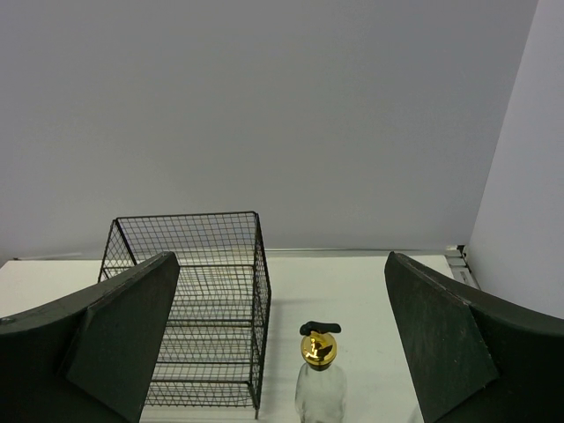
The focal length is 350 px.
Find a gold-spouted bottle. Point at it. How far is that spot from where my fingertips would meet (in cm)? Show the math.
Where the fingertips would meet: pixel (279, 258), depth ≈ 14.9 cm
Gold-spouted bottle: pixel (319, 375), depth ≈ 34.7 cm
Ahead = object depth - fingertip depth = 34.7 - 14.9 = 19.8 cm
Right of the fingertips ≈ 4.0 cm
Down from the fingertips ≈ 14.6 cm
Distance = sqrt(ahead^2 + right^2 + down^2) = sqrt(19.8^2 + 4.0^2 + 14.6^2) = 24.9 cm
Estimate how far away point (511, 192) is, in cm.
61.0
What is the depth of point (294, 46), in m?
0.575
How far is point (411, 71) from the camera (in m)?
0.585
